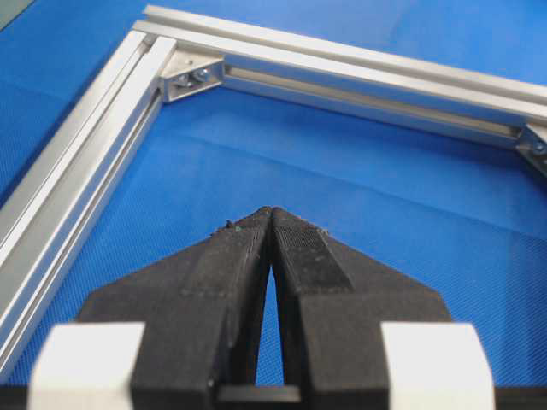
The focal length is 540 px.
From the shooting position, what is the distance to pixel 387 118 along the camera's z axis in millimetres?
322

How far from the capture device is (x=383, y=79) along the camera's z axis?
30.9 centimetres

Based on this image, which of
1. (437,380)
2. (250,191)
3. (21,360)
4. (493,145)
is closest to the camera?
(437,380)

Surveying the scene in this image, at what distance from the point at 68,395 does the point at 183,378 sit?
0.045 feet

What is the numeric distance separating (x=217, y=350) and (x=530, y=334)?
22.1 centimetres

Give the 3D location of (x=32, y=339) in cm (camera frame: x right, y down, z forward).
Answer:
(-9.7, 5.8, 22.7)

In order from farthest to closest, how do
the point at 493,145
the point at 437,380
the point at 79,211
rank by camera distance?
1. the point at 493,145
2. the point at 79,211
3. the point at 437,380

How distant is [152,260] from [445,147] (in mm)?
180

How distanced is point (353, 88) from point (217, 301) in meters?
0.261

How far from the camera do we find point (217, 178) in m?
0.290

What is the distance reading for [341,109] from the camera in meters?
0.325

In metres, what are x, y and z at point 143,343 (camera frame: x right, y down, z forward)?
(-0.015, 0.018, 0.069)

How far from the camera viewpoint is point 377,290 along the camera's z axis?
80 millimetres

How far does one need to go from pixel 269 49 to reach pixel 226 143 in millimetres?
65

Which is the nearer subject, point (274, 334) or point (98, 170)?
point (274, 334)

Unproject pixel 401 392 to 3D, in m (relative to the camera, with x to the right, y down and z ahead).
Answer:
(0.016, 0.022, 0.063)

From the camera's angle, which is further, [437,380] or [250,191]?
[250,191]

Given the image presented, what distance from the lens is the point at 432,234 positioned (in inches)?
10.90

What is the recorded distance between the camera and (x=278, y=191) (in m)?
0.287

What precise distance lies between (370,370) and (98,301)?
39 mm

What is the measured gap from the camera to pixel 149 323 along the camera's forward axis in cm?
7.2

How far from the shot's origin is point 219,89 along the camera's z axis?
33.5 cm

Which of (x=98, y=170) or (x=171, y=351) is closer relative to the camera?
(x=171, y=351)
